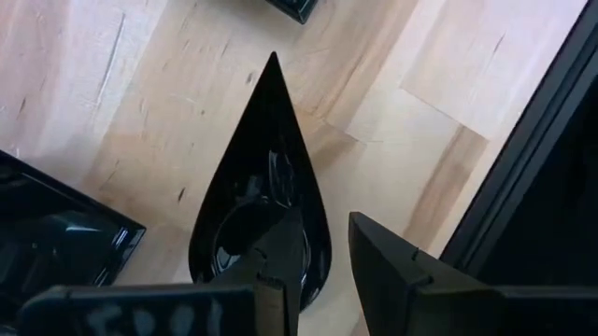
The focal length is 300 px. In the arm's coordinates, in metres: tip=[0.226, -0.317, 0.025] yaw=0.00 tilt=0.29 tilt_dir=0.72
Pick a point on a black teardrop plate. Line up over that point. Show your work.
Black teardrop plate: pixel (262, 177)
Going straight down, the gripper lands at: (328, 222)
Offset right in the picture ≈ -0.023 m
Offset up in the picture ≈ 0.017 m
Picture right, in the arm's axes = (cos(yaw), sin(yaw)) = (cos(0.00), sin(0.00)) = (1.000, 0.000)
Picture up, in the arm's axes = (-sin(yaw), cos(yaw)) = (0.000, 1.000)
Move = offset right × picture right + offset up × picture up = -0.023 × (1.000, 0.000) + 0.017 × (0.000, 1.000) = (-0.023, 0.017) m
New position = tip + move = (0.226, -0.317) + (-0.023, 0.017) = (0.203, -0.300) m
Length of the move = √((-0.023)² + 0.017²) = 0.029 m
Lined up before the move (within 0.02 m)? 0.029 ≥ 0.02, so no
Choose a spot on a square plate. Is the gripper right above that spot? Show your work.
Square plate: pixel (56, 224)
Going straight down, the gripper lands at: (328, 222)
Offset right in the picture ≈ -0.090 m
Offset up in the picture ≈ 0.005 m
Picture right, in the arm's axes = (cos(yaw), sin(yaw)) = (cos(0.00), sin(0.00)) = (1.000, 0.000)
Picture up, in the arm's axes = (-sin(yaw), cos(yaw)) = (0.000, 1.000)
Move = offset right × picture right + offset up × picture up = -0.090 × (1.000, 0.000) + 0.005 × (0.000, 1.000) = (-0.090, 0.005) m
New position = tip + move = (0.226, -0.317) + (-0.090, 0.005) = (0.136, -0.312) m
Length of the move = √((-0.090)² + 0.005²) = 0.090 m
Lined up (within 0.02 m)? 0.090 ≥ 0.02, so no
